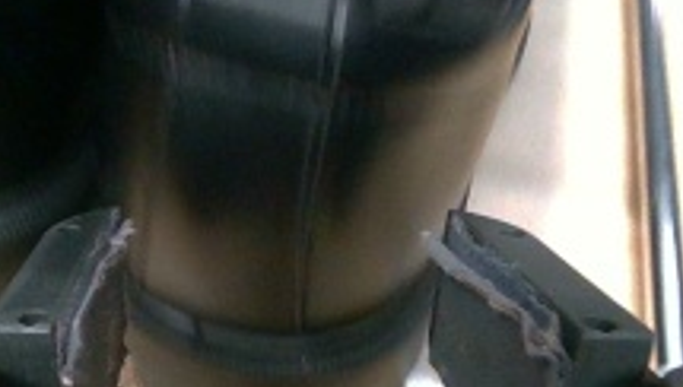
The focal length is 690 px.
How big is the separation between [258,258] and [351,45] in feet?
0.14

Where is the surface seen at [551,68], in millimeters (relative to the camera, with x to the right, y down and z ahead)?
(72, -44, 266)

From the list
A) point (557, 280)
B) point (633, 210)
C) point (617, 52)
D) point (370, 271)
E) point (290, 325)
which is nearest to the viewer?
point (557, 280)

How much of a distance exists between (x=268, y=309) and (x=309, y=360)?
14 mm

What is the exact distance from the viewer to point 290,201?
0.12 m

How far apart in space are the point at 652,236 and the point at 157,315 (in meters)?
0.15

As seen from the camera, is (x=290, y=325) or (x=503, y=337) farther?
(x=290, y=325)

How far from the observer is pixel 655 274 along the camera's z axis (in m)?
0.21

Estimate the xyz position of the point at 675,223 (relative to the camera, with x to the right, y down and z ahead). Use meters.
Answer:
(0.095, 0.009, 0.221)

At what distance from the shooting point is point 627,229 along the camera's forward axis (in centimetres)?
22.1

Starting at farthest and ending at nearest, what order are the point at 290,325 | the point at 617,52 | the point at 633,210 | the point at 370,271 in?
1. the point at 617,52
2. the point at 633,210
3. the point at 290,325
4. the point at 370,271

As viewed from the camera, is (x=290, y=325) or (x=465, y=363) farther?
(x=290, y=325)

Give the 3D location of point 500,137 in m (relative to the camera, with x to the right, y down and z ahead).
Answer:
(0.050, -0.018, 0.239)

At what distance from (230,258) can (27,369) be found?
5.9cm

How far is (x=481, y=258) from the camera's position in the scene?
0.10 metres

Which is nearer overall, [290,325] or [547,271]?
[547,271]

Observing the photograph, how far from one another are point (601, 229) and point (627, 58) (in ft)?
0.28

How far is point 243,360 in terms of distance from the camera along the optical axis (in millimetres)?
135

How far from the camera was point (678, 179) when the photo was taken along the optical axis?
238 millimetres

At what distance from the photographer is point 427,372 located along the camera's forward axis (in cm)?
17.6

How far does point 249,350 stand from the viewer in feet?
0.44

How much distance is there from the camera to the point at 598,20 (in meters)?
0.29
